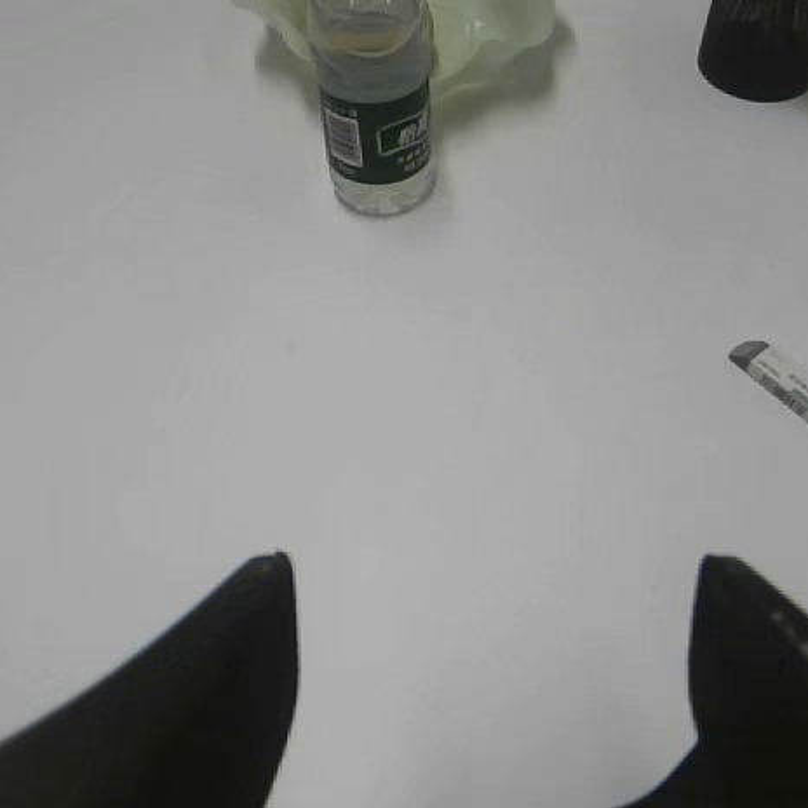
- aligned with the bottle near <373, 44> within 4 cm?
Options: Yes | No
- No
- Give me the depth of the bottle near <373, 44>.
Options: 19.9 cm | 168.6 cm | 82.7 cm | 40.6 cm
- 40.6 cm
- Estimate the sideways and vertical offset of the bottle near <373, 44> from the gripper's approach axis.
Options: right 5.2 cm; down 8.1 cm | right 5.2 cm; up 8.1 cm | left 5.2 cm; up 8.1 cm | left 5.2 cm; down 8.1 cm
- left 5.2 cm; up 8.1 cm
